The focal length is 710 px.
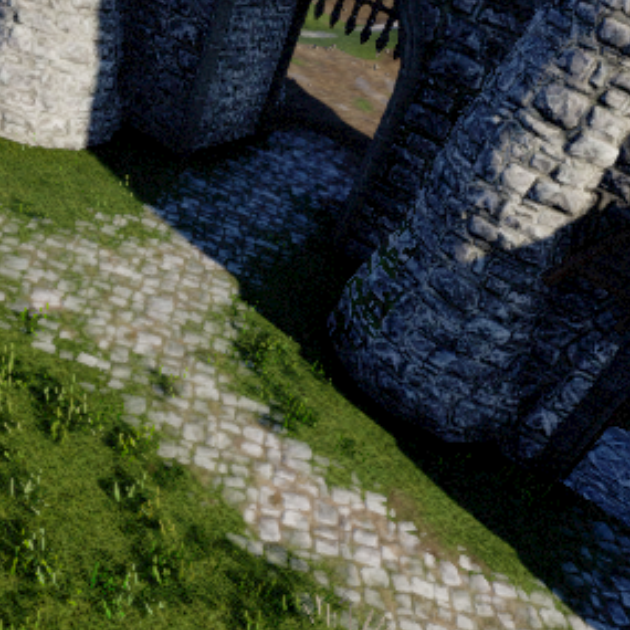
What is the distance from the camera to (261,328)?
13.8 m

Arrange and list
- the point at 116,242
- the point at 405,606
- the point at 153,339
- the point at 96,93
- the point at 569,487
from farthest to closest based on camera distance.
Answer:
the point at 96,93, the point at 116,242, the point at 569,487, the point at 153,339, the point at 405,606

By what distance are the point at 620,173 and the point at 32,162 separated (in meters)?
12.1

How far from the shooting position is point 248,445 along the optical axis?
36.8 ft

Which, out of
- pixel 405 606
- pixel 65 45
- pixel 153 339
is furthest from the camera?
pixel 65 45

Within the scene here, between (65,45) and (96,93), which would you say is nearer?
(65,45)

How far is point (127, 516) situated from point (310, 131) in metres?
17.3

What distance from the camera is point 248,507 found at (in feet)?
33.7

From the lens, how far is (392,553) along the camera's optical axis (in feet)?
34.7

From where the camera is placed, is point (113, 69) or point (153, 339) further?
point (113, 69)

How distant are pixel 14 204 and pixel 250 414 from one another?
685 cm

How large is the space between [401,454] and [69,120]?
10944 mm

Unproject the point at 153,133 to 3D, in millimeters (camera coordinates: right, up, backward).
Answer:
(-4459, 4951, -18874)

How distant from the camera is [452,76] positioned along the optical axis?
14.8 m

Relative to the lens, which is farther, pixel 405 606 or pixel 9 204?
pixel 9 204

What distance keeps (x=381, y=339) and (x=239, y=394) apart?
2822 mm

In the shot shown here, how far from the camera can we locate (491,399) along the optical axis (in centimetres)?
1297

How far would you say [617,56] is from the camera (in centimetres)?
1029

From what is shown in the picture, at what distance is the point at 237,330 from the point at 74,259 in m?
3.46

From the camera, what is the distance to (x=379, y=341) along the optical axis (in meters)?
13.1

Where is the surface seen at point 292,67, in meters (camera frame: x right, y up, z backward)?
(-1.02, 10.39, -29.31)

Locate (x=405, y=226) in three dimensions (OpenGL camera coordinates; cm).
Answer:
(158, 160, -1282)

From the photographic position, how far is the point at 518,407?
13261 millimetres
